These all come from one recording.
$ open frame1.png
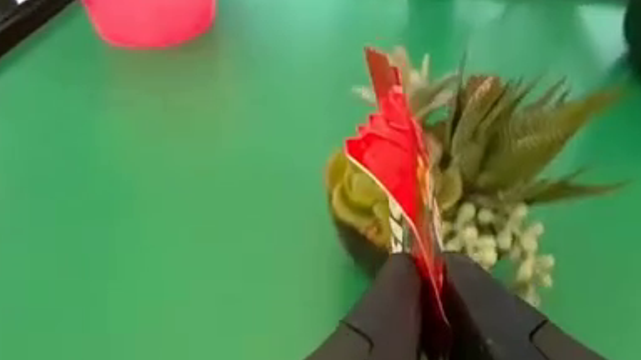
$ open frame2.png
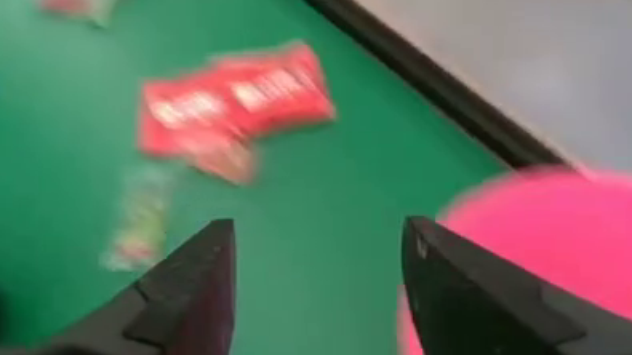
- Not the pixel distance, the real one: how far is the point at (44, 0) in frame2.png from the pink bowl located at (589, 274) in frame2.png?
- 20.3 inches
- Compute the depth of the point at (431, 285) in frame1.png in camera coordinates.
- 3.5 inches
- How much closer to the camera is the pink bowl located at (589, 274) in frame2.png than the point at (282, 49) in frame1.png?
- 9.4 inches
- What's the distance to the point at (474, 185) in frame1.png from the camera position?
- 9.3 inches
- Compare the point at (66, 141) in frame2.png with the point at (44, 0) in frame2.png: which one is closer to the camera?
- the point at (66, 141) in frame2.png
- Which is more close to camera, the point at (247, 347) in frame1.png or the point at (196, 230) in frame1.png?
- the point at (247, 347) in frame1.png
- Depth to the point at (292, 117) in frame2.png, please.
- 15.6 inches
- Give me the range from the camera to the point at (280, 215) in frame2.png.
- 14.3 inches
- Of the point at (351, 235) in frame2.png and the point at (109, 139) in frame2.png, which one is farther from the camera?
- the point at (109, 139) in frame2.png
